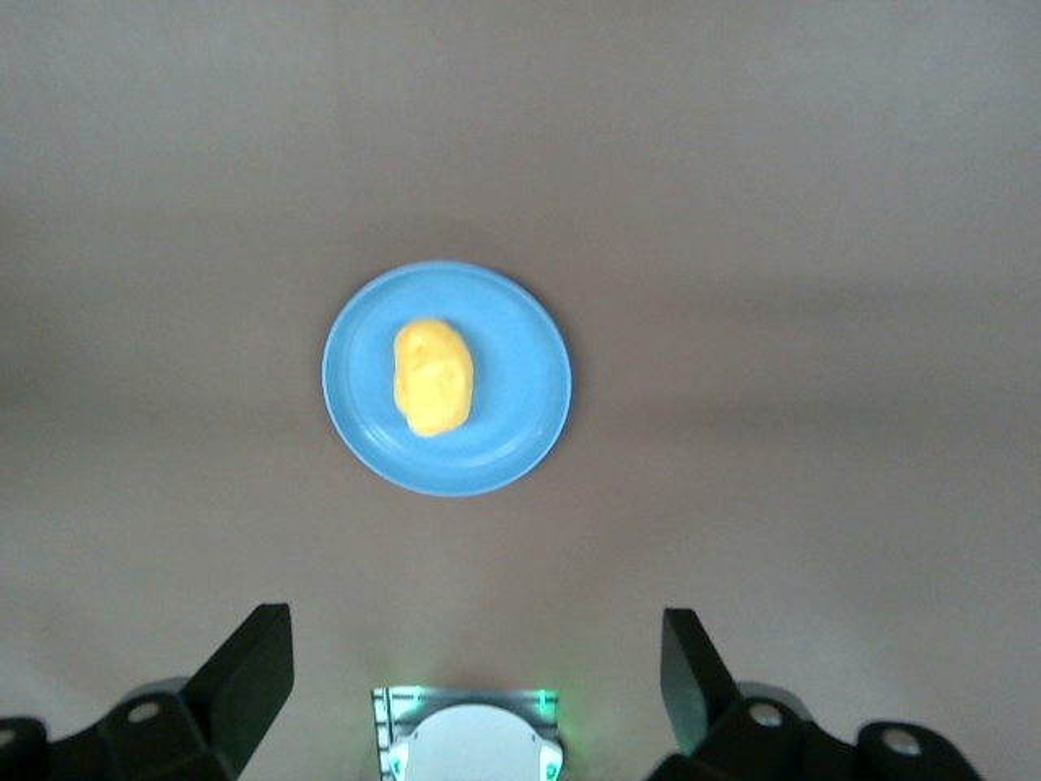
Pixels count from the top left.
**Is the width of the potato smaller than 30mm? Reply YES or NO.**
NO

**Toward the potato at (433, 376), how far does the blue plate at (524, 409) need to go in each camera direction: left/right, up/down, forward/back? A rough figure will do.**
left: 68mm, then up: 25mm, then back: 49mm

